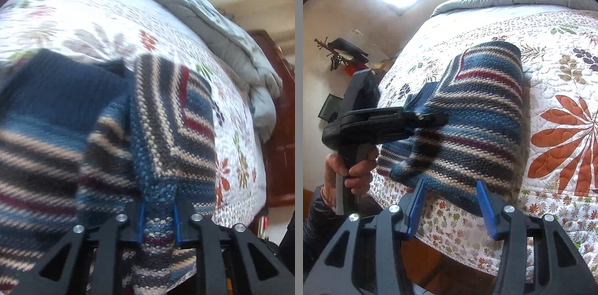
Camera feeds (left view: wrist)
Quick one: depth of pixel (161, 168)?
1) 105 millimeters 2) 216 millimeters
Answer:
1) 105 millimeters
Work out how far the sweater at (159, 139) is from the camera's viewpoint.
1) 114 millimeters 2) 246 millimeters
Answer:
1) 114 millimeters
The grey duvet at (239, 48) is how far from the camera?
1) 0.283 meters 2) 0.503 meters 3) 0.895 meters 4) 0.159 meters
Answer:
2) 0.503 meters
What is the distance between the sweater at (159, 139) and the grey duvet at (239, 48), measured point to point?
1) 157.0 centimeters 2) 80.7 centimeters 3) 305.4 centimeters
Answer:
2) 80.7 centimeters
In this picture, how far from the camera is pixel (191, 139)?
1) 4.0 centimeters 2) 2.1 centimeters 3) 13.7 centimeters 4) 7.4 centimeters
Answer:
3) 13.7 centimeters
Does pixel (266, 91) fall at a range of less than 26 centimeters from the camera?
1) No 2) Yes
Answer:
1) No
